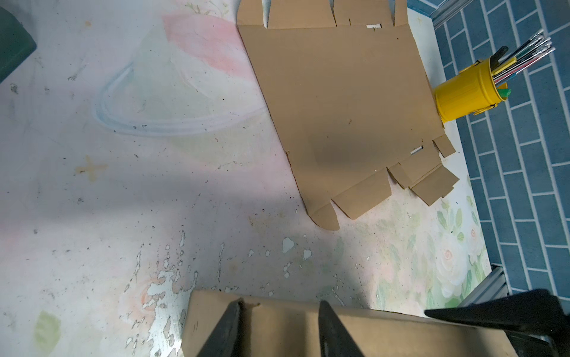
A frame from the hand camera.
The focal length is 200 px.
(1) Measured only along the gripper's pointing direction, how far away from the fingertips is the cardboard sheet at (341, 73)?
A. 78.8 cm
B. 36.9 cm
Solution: B. 36.9 cm
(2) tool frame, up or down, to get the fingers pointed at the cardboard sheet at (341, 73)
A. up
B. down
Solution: A. up
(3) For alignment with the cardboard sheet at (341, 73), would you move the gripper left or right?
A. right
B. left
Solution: A. right
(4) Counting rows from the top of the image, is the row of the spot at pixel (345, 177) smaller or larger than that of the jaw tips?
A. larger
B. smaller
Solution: B. smaller
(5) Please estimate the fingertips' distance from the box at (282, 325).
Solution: 0.7 cm
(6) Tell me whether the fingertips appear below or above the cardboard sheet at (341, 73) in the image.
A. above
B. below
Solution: B. below
